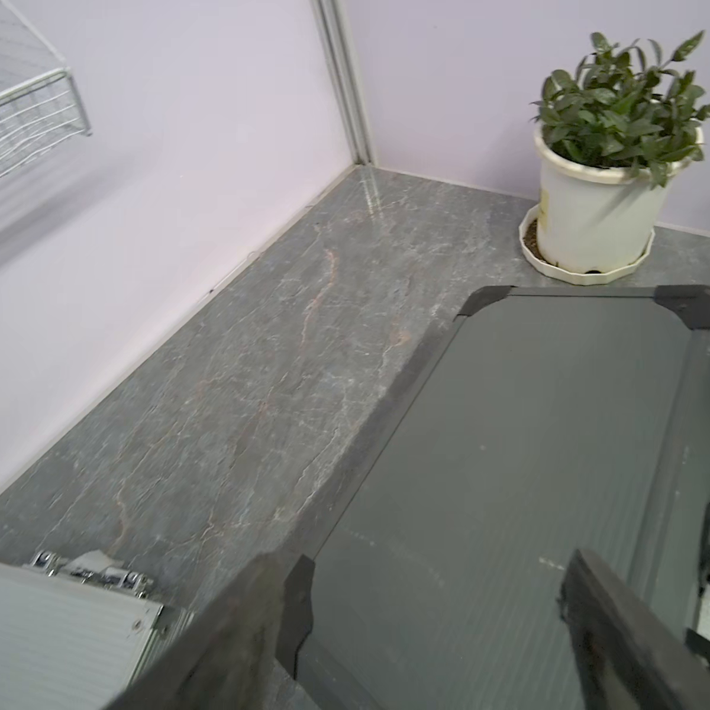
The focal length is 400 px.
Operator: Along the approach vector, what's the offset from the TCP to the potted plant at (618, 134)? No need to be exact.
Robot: 35 cm
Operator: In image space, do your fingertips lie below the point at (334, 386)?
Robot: yes
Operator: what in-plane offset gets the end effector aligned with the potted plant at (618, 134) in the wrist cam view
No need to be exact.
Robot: right: 19 cm / up: 9 cm
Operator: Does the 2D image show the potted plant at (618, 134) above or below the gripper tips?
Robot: above
